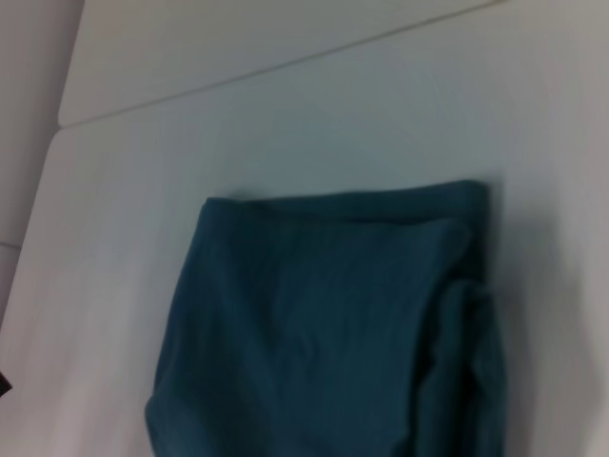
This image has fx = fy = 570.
> Please report the distance between the lens and the spot at pixel (392, 373).
The spot at pixel (392, 373) sits 0.287 m from the camera.
> Please report the distance between the lens and the shirt located at (334, 323).
The shirt located at (334, 323) sits 0.330 m from the camera.
> Please report the distance between the lens and the spot at pixel (451, 253).
The spot at pixel (451, 253) sits 0.292 m from the camera.
> Please report the distance between the lens and the spot at pixel (532, 303).
The spot at pixel (532, 303) sits 0.304 m from the camera.
> Please report the distance between the lens and the spot at pixel (27, 149).
The spot at pixel (27, 149) sits 0.810 m from the camera.
> Please report the distance between the lens and the spot at pixel (183, 443).
The spot at pixel (183, 443) sits 0.383 m from the camera.
> Roughly how much farther back than the spot at pixel (378, 351) is the spot at pixel (457, 83)?
How much farther the spot at pixel (457, 83) is than the spot at pixel (378, 351) from the camera: 0.074 m.
